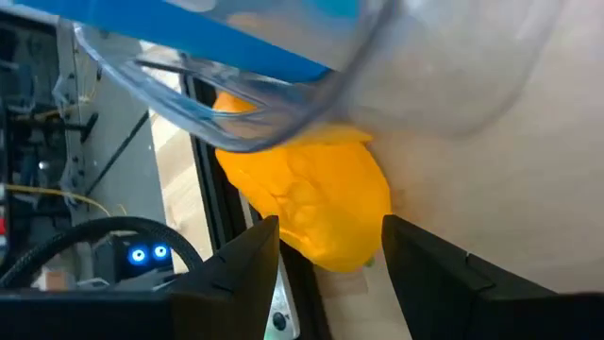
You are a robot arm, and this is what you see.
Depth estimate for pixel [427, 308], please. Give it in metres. 0.075 m.
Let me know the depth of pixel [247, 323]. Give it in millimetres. 68 mm.
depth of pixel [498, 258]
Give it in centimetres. 11.9 cm.
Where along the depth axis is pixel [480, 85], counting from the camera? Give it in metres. 0.122 m.
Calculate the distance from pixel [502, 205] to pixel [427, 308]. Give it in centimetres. 6.6 cm.
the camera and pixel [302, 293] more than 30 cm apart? No.
